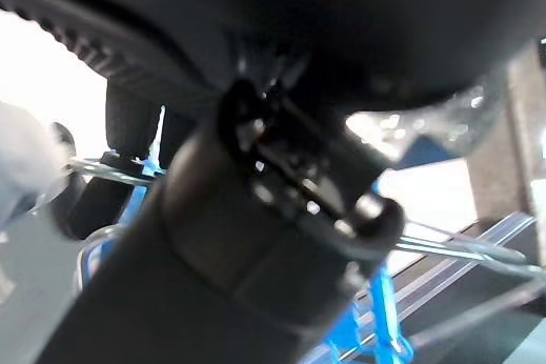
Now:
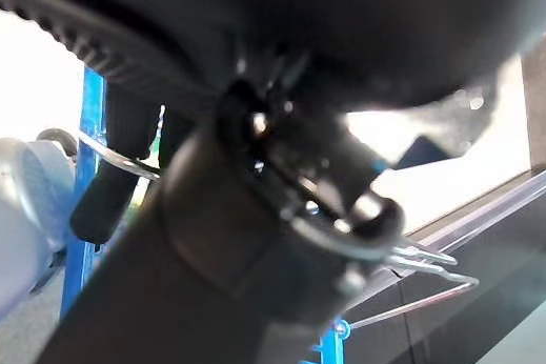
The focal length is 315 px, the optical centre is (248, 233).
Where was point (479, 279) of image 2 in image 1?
out of view
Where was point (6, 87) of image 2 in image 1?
out of view
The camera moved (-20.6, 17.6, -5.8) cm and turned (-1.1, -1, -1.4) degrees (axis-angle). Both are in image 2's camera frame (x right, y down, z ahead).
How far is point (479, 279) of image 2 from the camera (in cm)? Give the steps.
In image 1: out of view, so can't triangulate
Depth: about 70.2 cm
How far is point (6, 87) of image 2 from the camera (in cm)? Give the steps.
In image 1: out of view, so can't triangulate
Depth: about 44.5 cm
